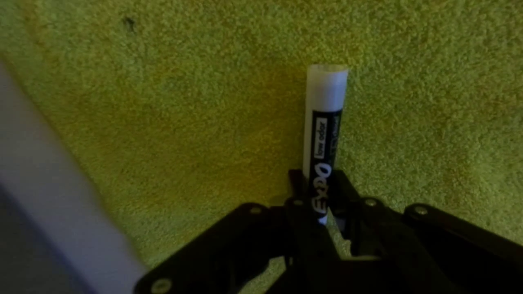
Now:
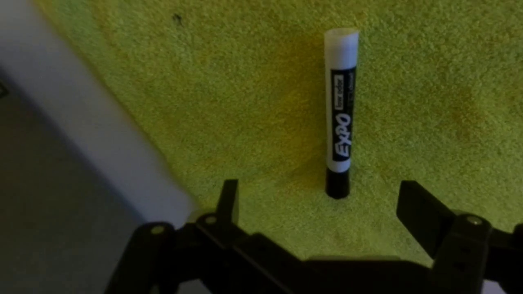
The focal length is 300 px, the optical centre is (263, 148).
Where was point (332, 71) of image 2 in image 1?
[315, 112]
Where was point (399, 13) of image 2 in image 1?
[399, 55]
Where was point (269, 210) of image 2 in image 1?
hidden
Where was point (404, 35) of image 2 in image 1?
[401, 81]
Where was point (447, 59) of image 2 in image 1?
[446, 114]
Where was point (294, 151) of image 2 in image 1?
[259, 198]
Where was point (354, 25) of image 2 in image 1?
[344, 62]
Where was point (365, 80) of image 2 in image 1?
[350, 126]
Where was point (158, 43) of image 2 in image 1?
[100, 50]
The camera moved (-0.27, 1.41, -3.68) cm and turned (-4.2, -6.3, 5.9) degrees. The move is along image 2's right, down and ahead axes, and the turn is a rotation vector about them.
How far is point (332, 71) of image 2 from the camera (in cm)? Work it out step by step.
Same point in image 1: (315, 112)
Lens distortion: small
Without the rotation = (315, 112) rotated by (4.2, 6.3, -5.9) degrees = (345, 81)
Shift in x = 345 - 332 = 13 px
Pixels from centre = 345 - 263 = 82 px
Depth = (focal length · move right - pixels from centre · move ahead) / shift = (300 · (-0.27) - 82 · (-3.68)) / 13 = (-81 - (-301.76)) / 13 = 220.76 / 13 = 17.0 cm
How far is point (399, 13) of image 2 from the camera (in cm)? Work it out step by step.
Same point in image 1: (399, 55)
Lens distortion: small
Without the rotation = (399, 55) rotated by (4.2, 6.3, -5.9) degrees = (433, 7)
Shift in x = 433 - 399 = 34 px
Pixels from centre = 433 - 263 = 170 px
Depth = (focal length · move right - pixels from centre · move ahead) / shift = (300 · (-0.27) - 170 · (-3.68)) / 34 = (-81 - (-625.6)) / 34 = 544.6 / 34 = 16.0 cm
